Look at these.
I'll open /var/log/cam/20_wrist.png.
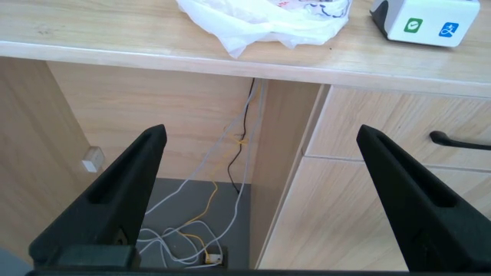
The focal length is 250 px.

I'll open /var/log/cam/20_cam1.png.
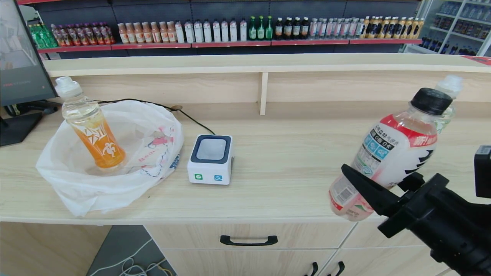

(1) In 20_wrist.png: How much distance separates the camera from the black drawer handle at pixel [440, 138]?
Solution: 0.332 m
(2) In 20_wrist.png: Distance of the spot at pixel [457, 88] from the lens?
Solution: 0.284 m
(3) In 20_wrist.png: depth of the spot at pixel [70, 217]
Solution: 0.075 m
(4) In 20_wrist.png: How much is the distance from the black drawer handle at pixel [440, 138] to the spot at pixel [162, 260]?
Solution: 1.053 m
